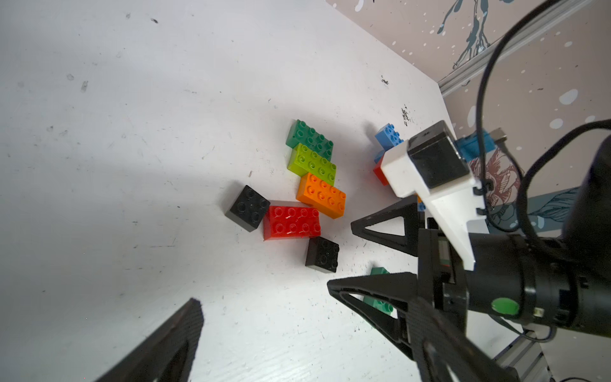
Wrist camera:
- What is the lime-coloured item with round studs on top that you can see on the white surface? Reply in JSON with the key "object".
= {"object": "toy building brick"}
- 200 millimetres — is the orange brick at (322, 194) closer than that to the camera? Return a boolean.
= false
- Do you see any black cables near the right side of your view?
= Yes, black cables curve along the right side.
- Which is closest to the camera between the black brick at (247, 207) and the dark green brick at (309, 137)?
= black brick
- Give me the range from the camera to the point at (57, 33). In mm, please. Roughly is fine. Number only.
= 187
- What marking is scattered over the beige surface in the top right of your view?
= It has pale, whitish spots scattered over it.
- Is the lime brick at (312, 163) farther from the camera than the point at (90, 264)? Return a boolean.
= true
